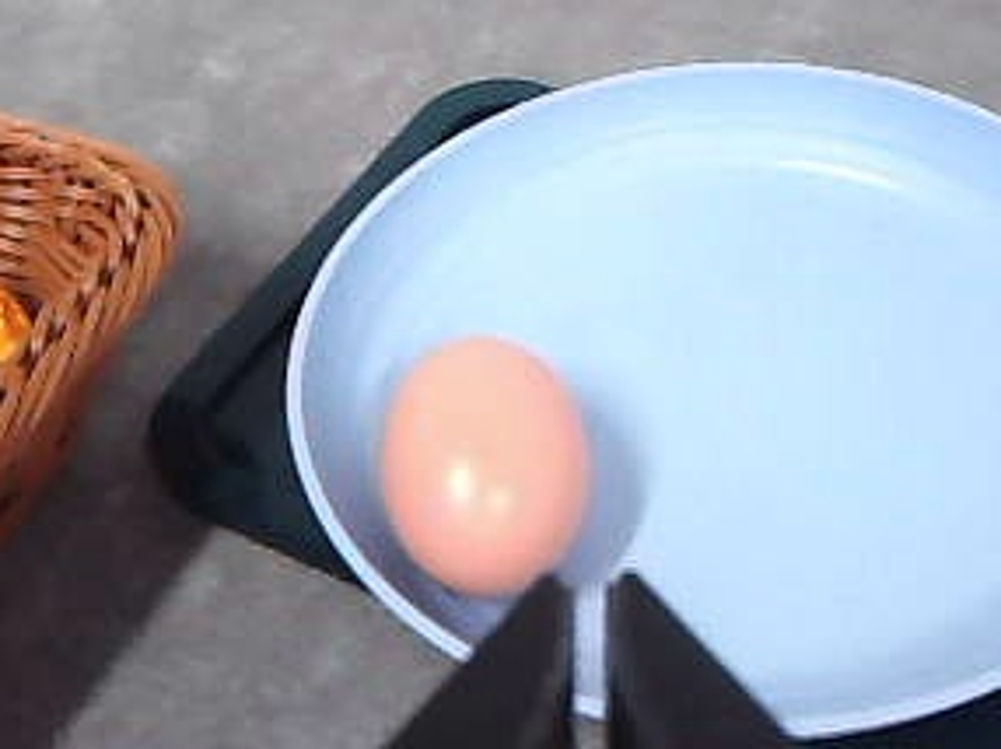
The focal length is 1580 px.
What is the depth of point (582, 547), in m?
0.337
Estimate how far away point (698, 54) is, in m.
0.477
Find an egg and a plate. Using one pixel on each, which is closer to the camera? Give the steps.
Egg: at (488, 456), depth ≈ 31.1 cm
Plate: at (883, 365), depth ≈ 36.9 cm
Depths: 31.1 < 36.9
Closer to the camera: egg
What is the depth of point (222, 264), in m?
0.424
